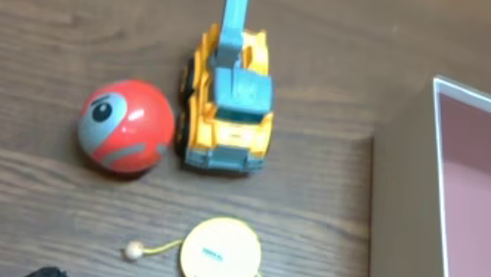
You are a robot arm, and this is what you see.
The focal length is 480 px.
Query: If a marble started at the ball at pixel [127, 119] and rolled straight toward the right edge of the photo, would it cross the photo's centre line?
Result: yes
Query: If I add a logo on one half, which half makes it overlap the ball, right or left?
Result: left
